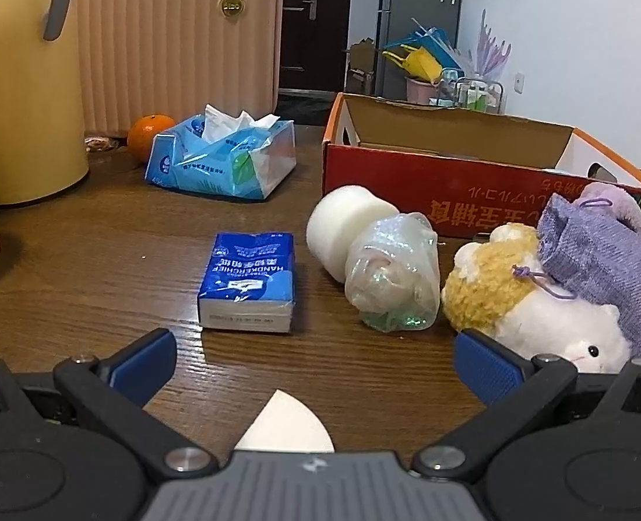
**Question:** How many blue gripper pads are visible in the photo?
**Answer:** Two pads

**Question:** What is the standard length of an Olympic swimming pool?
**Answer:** 50 metres

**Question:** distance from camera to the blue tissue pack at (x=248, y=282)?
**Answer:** Approximately 24.3cm.

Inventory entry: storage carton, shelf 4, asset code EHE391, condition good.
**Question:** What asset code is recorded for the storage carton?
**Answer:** EHE391

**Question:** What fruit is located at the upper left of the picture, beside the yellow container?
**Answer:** Orange

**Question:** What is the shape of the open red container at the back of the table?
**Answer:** It is rectangular.

